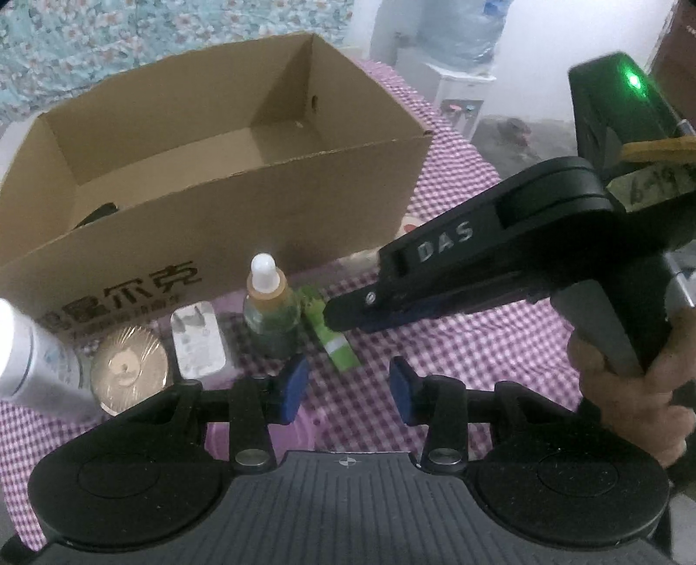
### What's the depth to the spot at pixel [550, 444]? [mm] Leave out the unit.
59

### closest to cam between the bottle at pixel [270, 314] and the spot at pixel [532, 186]?
spot at pixel [532, 186]

### From the camera, how far is the spot at pixel [555, 121]? [mm] Leave out the unit.
1503

### Which one is deeper in the image, the spot at pixel [425, 335] or the box at pixel [244, 208]?
spot at pixel [425, 335]

